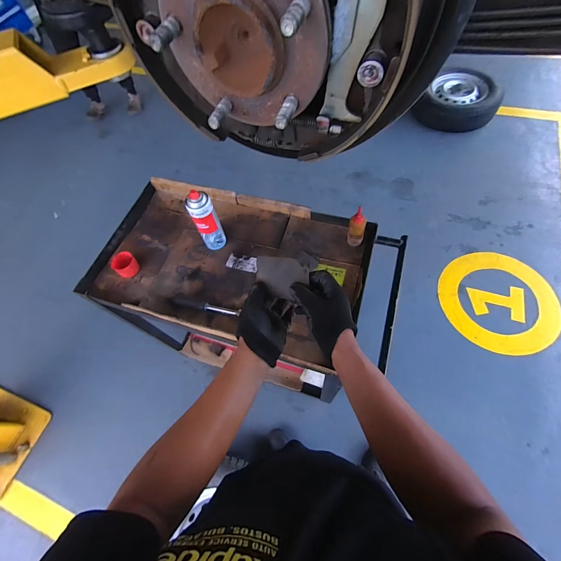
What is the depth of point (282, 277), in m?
0.487
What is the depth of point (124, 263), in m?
0.862
